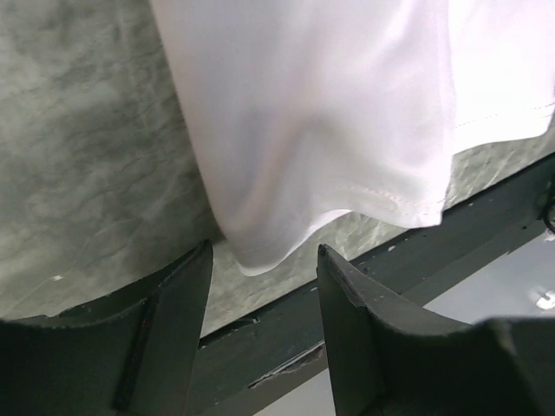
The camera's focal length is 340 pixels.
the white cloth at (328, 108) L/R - right
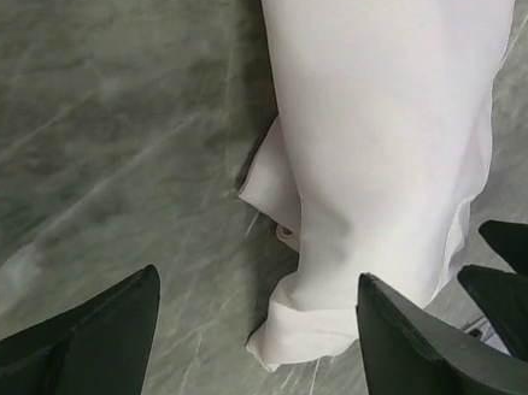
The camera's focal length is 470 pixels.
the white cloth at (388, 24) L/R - right
